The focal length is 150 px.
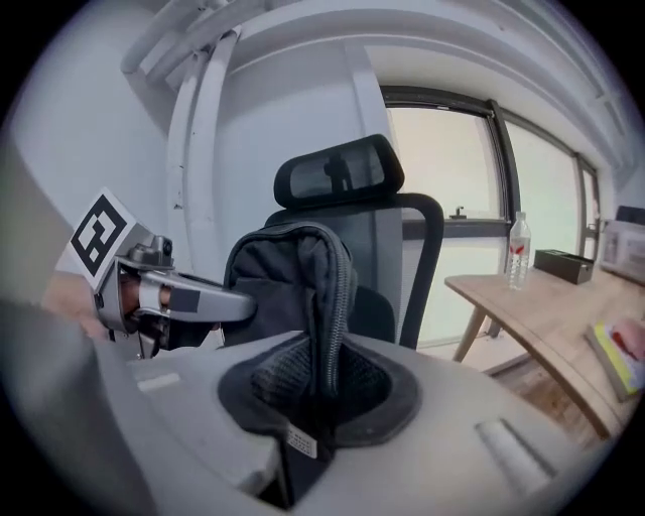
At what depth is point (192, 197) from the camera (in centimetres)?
37.6

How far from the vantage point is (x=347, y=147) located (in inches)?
14.76

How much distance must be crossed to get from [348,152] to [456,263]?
2.893 ft

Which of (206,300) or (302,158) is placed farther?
(302,158)

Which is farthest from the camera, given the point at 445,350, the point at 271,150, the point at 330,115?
the point at 445,350

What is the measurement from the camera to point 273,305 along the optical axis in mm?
131

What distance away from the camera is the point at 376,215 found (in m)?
0.379

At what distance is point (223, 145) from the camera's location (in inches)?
22.03

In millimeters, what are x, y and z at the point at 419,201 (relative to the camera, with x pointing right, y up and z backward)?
(230, 133, -320)

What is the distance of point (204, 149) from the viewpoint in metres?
0.359

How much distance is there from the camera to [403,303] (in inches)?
13.35

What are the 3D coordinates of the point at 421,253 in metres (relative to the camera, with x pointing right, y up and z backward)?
(0.229, 0.007, -0.322)

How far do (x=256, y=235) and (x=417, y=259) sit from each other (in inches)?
13.61

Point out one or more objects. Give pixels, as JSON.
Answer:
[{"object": "bag", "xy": [288, 283]}]

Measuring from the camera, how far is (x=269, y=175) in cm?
55.4

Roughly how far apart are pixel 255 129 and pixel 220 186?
0.308m

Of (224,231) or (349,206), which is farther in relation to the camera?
(224,231)

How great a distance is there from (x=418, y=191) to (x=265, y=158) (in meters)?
0.783
